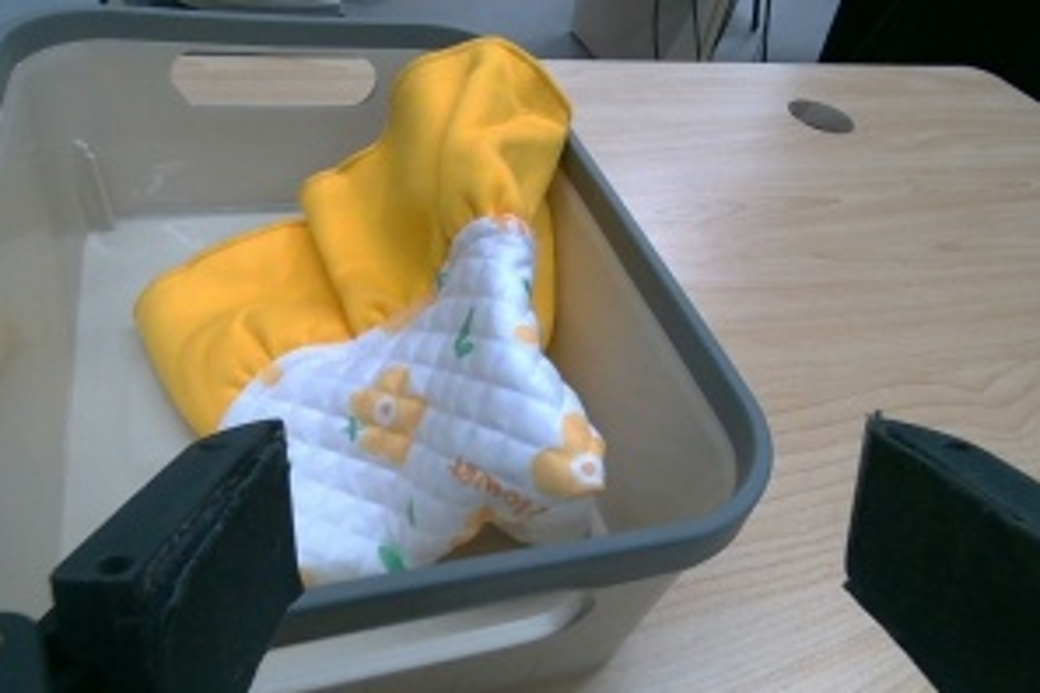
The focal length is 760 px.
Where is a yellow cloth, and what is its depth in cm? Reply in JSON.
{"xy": [299, 285], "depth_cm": 28.0}
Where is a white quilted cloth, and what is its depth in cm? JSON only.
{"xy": [446, 442], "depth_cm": 21.2}
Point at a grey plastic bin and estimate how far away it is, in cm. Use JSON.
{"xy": [113, 169], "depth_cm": 32.2}
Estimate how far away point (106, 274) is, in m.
0.315
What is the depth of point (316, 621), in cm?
14.4
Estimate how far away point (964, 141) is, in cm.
55.8
